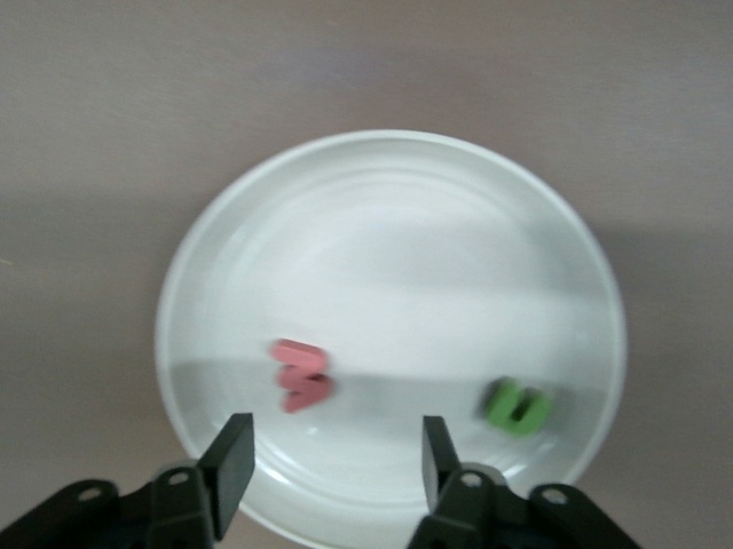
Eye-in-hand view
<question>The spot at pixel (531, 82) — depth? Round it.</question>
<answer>19 cm.</answer>
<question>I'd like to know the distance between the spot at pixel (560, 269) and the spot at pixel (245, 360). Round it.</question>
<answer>15 cm.</answer>
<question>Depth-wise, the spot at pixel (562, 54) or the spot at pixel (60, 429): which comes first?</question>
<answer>The spot at pixel (562, 54).</answer>
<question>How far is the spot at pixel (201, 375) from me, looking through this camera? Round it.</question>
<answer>20 cm.</answer>
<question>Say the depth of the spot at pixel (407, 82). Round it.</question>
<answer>19 cm.</answer>
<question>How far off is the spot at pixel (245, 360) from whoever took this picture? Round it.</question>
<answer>21 cm.</answer>
